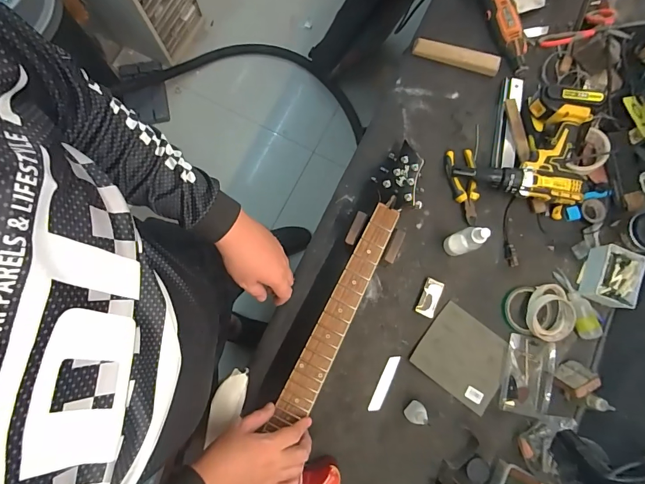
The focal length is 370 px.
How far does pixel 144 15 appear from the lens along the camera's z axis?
131.8 centimetres

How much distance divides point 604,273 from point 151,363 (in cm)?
76.2

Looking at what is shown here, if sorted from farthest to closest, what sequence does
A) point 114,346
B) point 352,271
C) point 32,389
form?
point 352,271 → point 114,346 → point 32,389

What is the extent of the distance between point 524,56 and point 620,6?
0.287 metres

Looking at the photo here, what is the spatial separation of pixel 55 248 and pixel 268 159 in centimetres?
140.6

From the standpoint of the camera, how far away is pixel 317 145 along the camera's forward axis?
1.568 meters

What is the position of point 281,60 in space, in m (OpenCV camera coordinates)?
(-0.179, -0.791, 1.613)

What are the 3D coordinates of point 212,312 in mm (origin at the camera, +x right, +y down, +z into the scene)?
(-150, 96, 504)

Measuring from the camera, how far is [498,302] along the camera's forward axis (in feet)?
2.345

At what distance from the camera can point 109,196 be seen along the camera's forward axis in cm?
27.0

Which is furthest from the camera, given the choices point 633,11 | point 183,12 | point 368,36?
point 183,12

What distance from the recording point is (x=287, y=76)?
1.608 meters

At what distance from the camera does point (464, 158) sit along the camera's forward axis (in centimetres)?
74.5

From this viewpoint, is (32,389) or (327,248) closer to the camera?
(32,389)

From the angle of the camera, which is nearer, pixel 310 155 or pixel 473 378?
pixel 473 378

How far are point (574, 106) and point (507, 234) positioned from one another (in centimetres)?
25.8

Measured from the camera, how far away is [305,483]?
60.5cm

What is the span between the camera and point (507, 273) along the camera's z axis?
72.7 centimetres

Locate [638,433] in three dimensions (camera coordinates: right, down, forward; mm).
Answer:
(470, 285, 550)

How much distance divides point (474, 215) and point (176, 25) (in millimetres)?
1424

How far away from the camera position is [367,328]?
696 millimetres

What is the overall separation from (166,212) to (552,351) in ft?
2.258

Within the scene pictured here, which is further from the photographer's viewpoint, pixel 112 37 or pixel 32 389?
pixel 112 37
